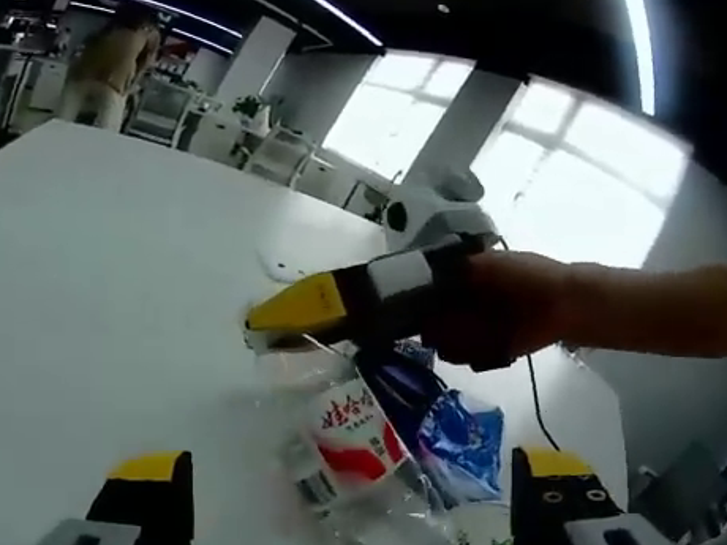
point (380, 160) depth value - 3713 mm
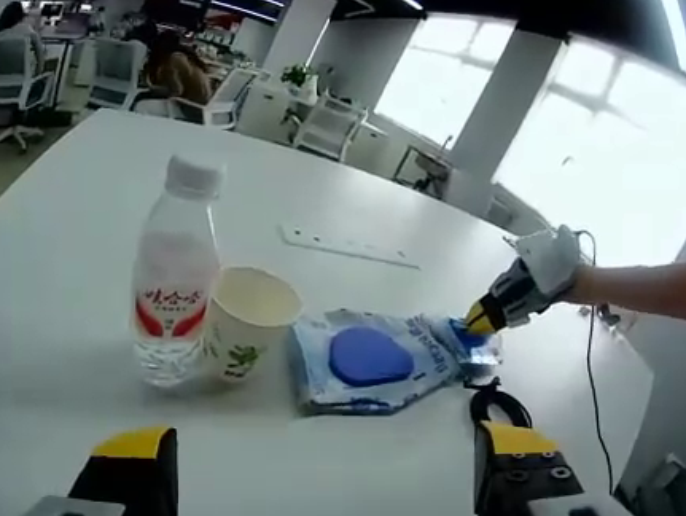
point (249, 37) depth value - 5152 mm
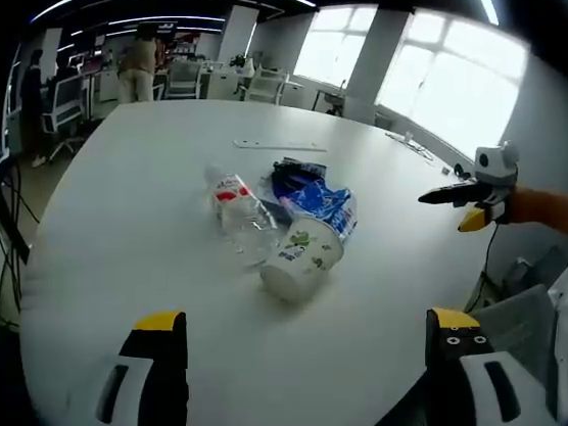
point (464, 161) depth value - 1655 mm
